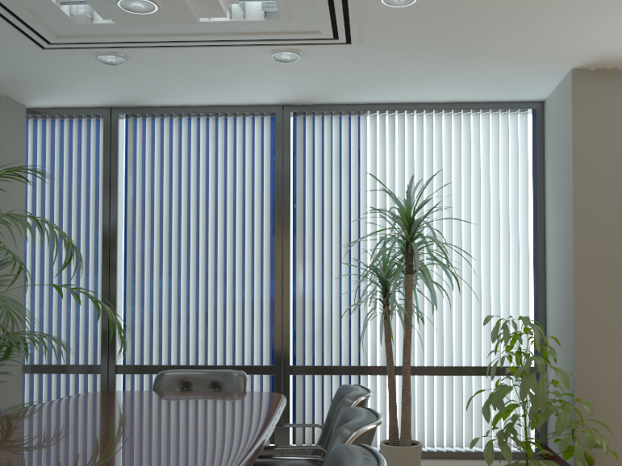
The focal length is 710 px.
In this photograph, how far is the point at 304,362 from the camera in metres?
6.19

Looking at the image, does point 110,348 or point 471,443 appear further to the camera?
point 110,348

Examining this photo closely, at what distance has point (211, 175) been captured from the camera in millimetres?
6382

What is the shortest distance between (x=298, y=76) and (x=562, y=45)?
1918mm

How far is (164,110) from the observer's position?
636cm

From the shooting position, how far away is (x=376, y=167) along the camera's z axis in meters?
6.24

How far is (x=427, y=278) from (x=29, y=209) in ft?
12.1

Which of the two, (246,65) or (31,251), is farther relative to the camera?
(31,251)

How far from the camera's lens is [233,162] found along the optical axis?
6.42m

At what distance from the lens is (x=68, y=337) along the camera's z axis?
6.40m

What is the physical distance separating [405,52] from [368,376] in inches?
109

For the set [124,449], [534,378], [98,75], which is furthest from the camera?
[98,75]

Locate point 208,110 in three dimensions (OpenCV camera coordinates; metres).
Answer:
(-0.89, -1.06, 6.33)

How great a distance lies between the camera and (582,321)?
5.05 metres

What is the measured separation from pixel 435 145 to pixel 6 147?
361cm

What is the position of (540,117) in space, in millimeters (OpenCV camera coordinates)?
(1961, -985, 6064)

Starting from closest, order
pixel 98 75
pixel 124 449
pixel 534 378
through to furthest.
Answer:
pixel 124 449
pixel 534 378
pixel 98 75

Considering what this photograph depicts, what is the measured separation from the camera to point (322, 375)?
617cm

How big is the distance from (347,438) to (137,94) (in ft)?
13.8

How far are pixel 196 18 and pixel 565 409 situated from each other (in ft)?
11.1

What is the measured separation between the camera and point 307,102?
621 cm

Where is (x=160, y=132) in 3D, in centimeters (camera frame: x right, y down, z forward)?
(-133, -88, 644)

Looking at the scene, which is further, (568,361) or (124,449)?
(568,361)
